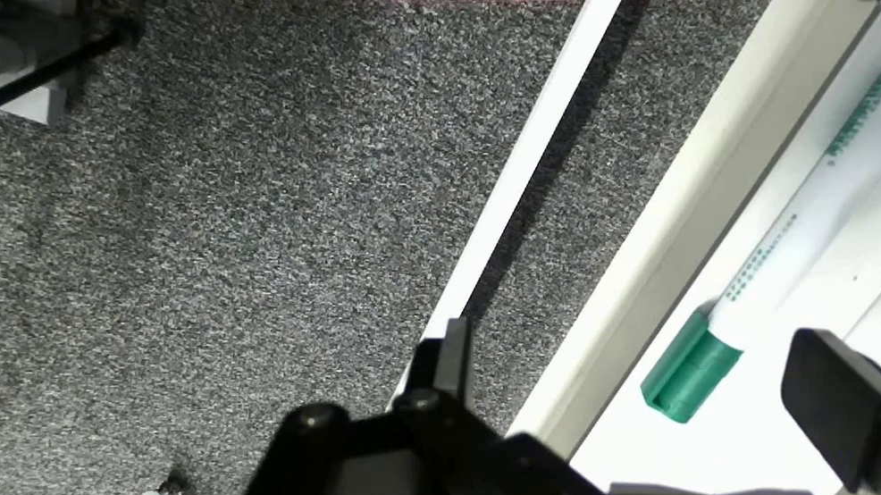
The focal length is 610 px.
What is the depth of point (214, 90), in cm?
75.4
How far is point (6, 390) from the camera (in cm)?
91.8
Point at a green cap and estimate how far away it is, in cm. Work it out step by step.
Position in the image: (697, 360)
Edges: (658, 410), (715, 336)
Size in the image = sqrt((715 - 658)^2 + (410 - 336)^2) = 93 px
Actual size ≈ 3.2 cm
Distance = focal length * actual size / size in the image = 610 * 3.2 / 93 = 21.0 cm
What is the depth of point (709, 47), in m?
0.820
